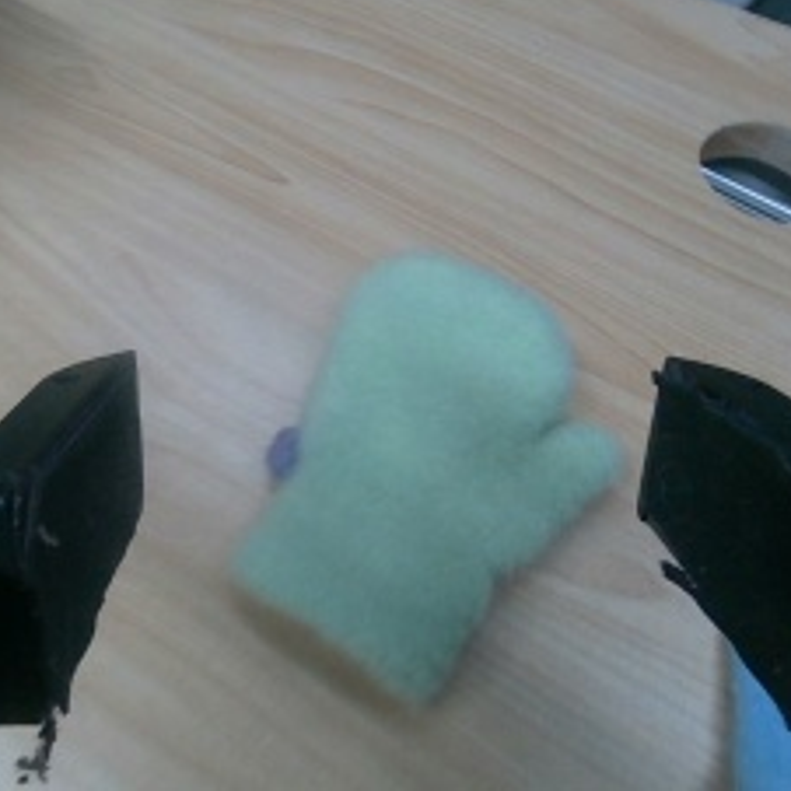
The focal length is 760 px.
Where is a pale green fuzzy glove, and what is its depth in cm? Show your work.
Location: (449, 470)
Opposite edges: (312, 627), (541, 305)
Size in the image = sqrt((541 - 312)^2 + (627 - 305)^2) = 395 px
True size ≈ 10.6 cm
Distance from the camera = focal length * true size / size in the image = 760 * 10.6 / 395 = 20.4 cm
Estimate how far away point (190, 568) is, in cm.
20.2
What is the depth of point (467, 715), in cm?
18.3
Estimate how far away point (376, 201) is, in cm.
26.7
